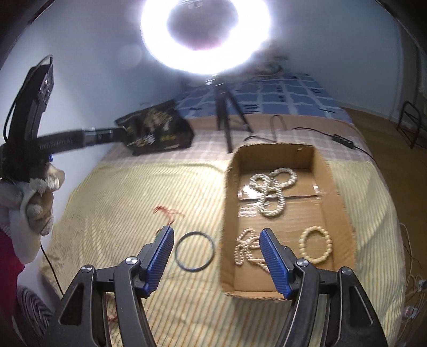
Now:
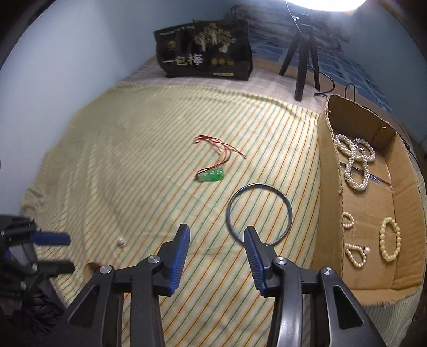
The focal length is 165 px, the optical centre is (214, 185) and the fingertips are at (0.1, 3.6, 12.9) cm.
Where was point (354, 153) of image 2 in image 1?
[267, 187]
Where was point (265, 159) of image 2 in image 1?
[197, 214]
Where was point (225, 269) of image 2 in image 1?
[179, 285]
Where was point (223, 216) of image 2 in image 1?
[173, 255]
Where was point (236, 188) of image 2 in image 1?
[179, 237]
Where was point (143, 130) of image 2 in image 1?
[123, 207]
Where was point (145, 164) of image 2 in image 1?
[128, 231]
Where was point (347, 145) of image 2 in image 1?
[262, 181]
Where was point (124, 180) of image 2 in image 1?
[117, 242]
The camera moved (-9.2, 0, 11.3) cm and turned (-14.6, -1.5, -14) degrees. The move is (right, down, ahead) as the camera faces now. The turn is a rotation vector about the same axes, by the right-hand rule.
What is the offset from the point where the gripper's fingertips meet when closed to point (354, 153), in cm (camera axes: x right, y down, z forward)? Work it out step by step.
In image 1: (267, 187)
Lens distortion: too large to triangulate
Estimated depth: about 16.6 cm
Right of the camera: about 19.6 cm
Down from the camera: about -4.5 cm
From the fingertips = (right, down, depth) - fingertips = (19.6, -4.5, 16.6) - (0.1, 3.6, 12.9) = (19.5, -8.1, 3.7) cm
Between the fingers? no
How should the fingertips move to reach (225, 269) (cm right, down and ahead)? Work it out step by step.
In image 1: (179, 285)
Lens distortion: too large to triangulate
Estimated depth: about 14.2 cm
Right of the camera: about 1.1 cm
Down from the camera: about 8.0 cm
From the fingertips = (right, down, depth) - fingertips = (1.1, 8.0, 14.2) - (0.1, 3.6, 12.9) = (1.0, 4.4, 1.3) cm
Between the fingers? no
